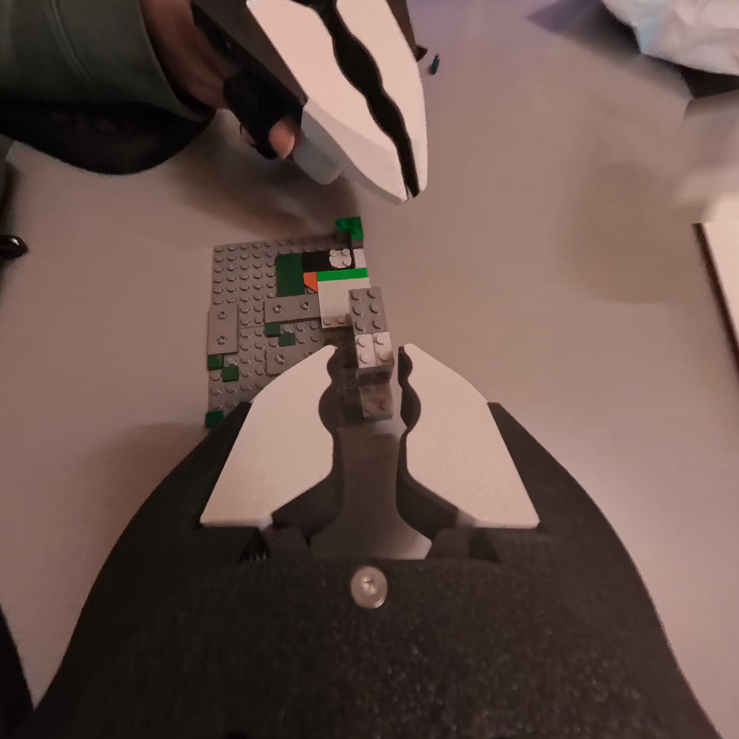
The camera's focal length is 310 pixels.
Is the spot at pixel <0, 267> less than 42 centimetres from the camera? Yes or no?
Yes
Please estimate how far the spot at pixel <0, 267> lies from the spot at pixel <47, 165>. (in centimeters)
9.0
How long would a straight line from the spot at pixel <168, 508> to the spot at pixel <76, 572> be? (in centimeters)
13.3
